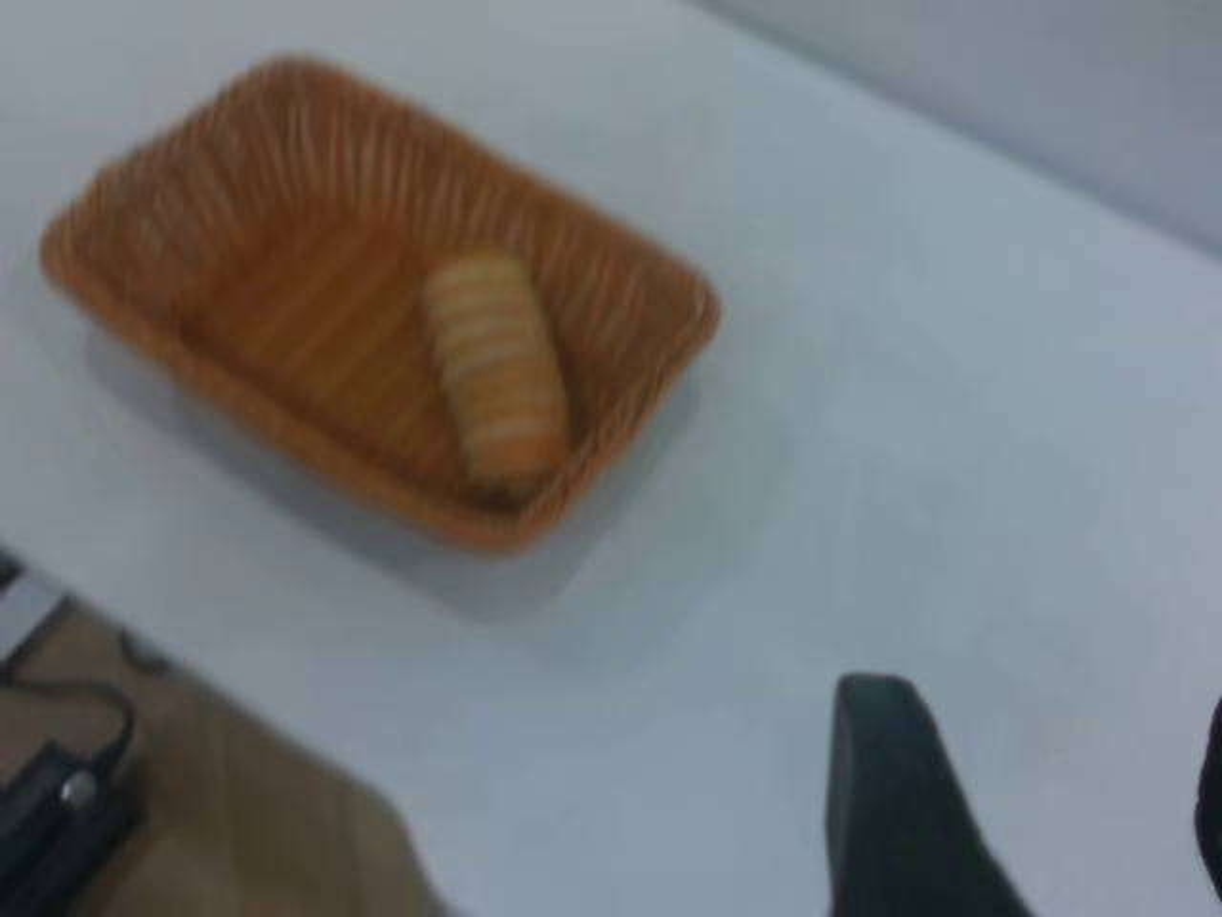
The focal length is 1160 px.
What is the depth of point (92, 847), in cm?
126.8
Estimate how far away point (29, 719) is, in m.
1.396
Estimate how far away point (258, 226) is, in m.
0.665
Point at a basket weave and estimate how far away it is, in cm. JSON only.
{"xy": [260, 247], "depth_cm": 66.7}
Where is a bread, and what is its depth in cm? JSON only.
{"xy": [489, 333], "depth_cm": 59.9}
